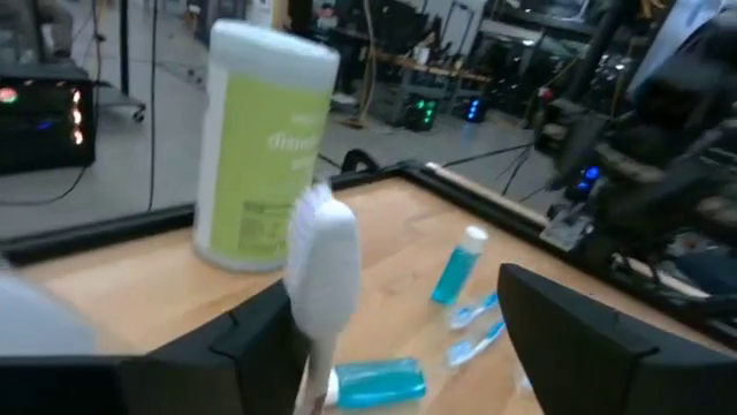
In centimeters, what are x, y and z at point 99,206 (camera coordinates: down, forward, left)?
(-2.1, 182.8, 134.5)

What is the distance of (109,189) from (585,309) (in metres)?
2.40

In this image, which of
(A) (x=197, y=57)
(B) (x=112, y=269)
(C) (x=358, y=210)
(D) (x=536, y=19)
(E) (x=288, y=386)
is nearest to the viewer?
(E) (x=288, y=386)

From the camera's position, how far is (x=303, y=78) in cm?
29.2

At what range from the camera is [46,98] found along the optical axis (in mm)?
1878

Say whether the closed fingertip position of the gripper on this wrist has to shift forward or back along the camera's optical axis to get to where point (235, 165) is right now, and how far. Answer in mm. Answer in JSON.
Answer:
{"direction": "forward", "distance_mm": 206}

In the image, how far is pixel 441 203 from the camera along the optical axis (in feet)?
2.22

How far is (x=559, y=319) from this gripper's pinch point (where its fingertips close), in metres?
0.04

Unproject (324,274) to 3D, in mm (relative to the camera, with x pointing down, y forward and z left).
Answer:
(13, 78, 10)

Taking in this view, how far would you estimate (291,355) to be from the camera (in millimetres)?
84

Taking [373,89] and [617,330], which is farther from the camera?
[373,89]

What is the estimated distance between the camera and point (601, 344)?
0.214ft

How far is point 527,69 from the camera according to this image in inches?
209.36

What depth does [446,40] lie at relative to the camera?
16.807ft

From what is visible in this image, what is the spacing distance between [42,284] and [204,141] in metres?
0.17

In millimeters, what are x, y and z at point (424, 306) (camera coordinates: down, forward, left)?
(102, 400, -57)

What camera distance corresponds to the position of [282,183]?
33.1cm

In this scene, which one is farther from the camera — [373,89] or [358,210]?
[373,89]

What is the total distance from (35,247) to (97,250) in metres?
0.04

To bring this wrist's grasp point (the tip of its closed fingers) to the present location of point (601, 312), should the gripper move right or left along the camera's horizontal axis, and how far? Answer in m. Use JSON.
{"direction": "right", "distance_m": 0.036}

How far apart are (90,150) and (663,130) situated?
2624mm

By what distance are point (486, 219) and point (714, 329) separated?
337 mm

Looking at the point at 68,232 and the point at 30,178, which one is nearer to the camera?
the point at 68,232

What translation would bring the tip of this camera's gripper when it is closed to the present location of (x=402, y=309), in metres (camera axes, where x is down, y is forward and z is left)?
(0.082, 0.276, -0.022)

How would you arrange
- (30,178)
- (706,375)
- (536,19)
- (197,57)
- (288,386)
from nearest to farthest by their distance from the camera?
1. (706,375)
2. (288,386)
3. (30,178)
4. (197,57)
5. (536,19)

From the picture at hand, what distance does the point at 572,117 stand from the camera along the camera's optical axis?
0.34 m

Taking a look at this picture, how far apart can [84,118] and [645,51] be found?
2.54 m
